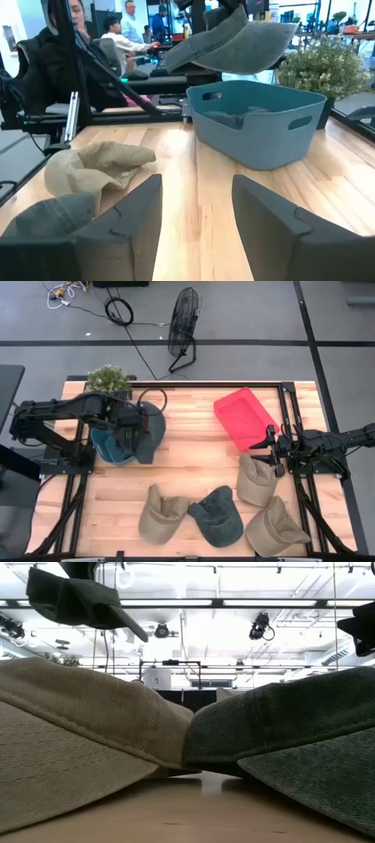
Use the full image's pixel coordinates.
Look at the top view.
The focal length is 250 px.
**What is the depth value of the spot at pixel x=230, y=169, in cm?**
Depth: 50.0 cm.

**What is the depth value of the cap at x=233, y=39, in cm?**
Depth: 42.9 cm.

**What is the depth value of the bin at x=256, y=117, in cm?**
Depth: 41.8 cm.

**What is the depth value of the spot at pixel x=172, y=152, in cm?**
Depth: 58.7 cm.

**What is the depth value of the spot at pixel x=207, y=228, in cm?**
Depth: 35.6 cm.

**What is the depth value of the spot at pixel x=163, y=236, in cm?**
Depth: 34.5 cm.

